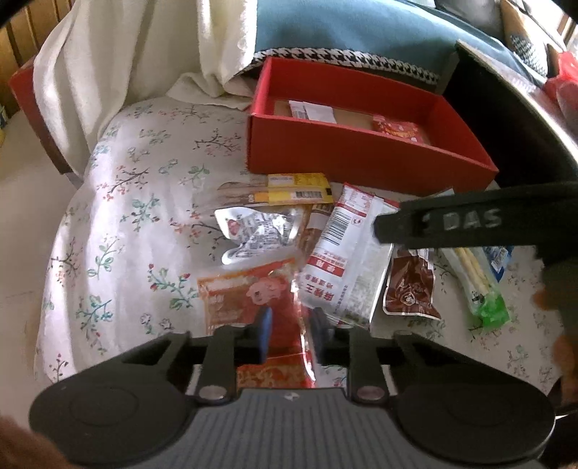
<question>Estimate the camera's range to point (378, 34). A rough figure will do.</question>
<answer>287 mm</answer>
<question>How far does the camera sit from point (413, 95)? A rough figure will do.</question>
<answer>337 mm</answer>
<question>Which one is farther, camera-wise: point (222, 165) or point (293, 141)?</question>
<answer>point (222, 165)</answer>
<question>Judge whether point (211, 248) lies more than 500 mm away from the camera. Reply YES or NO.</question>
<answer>NO</answer>
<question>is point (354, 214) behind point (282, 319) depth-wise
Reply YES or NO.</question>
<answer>YES</answer>
